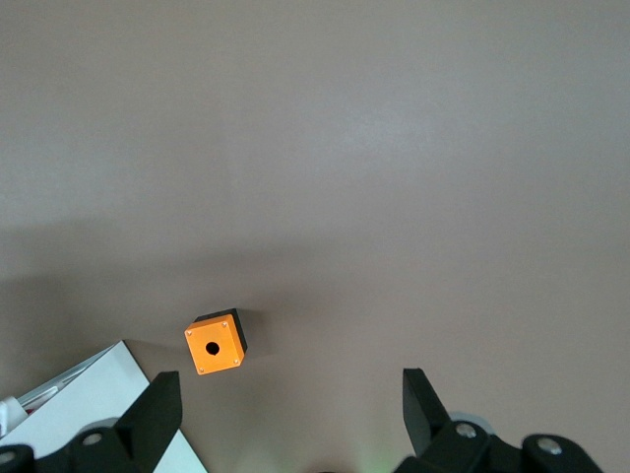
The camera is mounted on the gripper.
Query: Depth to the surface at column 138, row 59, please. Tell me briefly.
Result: Looks like 591 millimeters.
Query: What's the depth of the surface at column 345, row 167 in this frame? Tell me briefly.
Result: 609 millimeters or so.
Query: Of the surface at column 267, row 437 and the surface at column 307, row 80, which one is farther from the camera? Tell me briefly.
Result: The surface at column 267, row 437.
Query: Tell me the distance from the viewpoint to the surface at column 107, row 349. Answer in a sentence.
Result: That's 637 millimeters.
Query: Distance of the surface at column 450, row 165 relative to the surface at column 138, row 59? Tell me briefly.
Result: Estimated: 518 millimeters.
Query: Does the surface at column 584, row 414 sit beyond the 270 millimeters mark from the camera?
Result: yes
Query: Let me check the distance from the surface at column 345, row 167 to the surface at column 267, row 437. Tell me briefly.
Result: Estimated: 500 millimeters.
